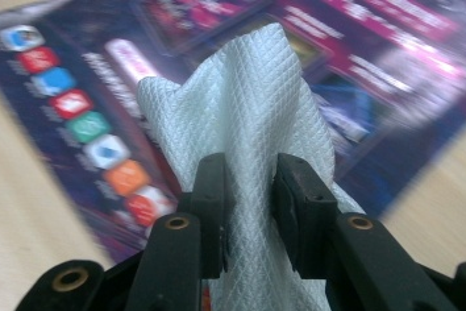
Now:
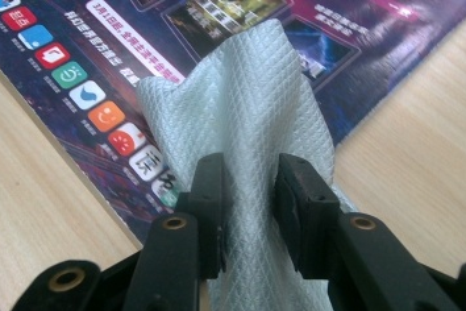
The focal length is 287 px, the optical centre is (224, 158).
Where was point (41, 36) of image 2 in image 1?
[63, 81]
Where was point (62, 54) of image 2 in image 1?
[85, 103]
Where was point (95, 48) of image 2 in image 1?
[118, 96]
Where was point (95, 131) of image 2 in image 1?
[114, 194]
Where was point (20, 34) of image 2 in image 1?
[40, 78]
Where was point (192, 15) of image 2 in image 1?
hidden
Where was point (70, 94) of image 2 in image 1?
[89, 150]
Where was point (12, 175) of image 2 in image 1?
[22, 238]
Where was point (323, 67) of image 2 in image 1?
[361, 129]
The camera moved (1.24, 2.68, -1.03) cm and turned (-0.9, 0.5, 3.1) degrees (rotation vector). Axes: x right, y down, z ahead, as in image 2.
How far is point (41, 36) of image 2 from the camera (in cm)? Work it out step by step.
Match in image 1: (63, 81)
Lens distortion: small
Corrected for the turn = (63, 81) rotated by (0.9, -0.5, -3.1) degrees = (55, 85)
Disparity in y = 85 - 36 = 49 px
Pixels from centre = 85 - 158 = -73 px
Depth = (focal length × move down - pixels from centre × move ahead) / disparity = (287 × 2.68 - (-73) × (-1.03)) / 49 = (769.16 - 75.19) / 49 = 693.97 / 49 = 14.2 cm
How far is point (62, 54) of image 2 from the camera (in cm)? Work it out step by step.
Match in image 1: (85, 103)
Lens distortion: small
Corrected for the turn = (85, 103) rotated by (0.9, -0.5, -3.1) degrees = (79, 106)
Disparity in y = 106 - 54 = 52 px
Pixels from centre = 106 - 158 = -52 px
Depth = (focal length × move down - pixels from centre × move ahead) / disparity = (287 × 2.68 - (-52) × (-1.03)) / 52 = (769.16 - 53.56) / 52 = 715.6 / 52 = 13.8 cm
